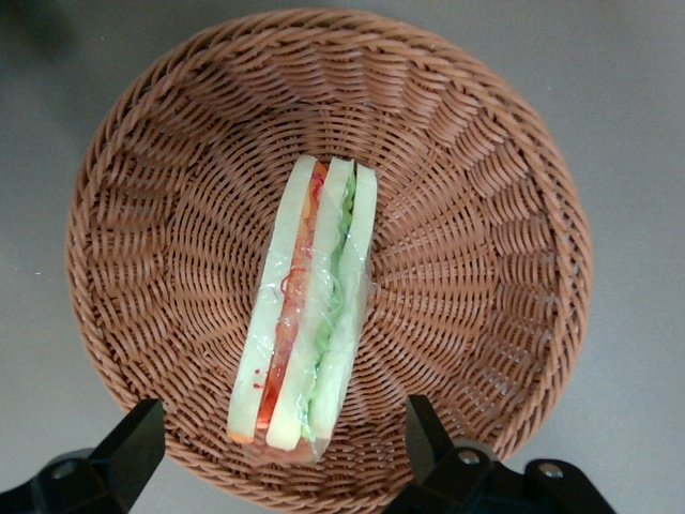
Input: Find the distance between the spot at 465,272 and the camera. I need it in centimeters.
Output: About 25.9 centimeters from the camera.
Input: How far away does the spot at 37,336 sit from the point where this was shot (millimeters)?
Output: The camera is 324 millimeters from the spot at 37,336.
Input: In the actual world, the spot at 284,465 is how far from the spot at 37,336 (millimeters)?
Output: Just about 220 millimeters.
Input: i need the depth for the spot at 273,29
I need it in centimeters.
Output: 20.2 centimeters from the camera.
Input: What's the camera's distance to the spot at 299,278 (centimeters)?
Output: Looks like 19.8 centimeters.
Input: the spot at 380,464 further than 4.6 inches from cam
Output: Yes.
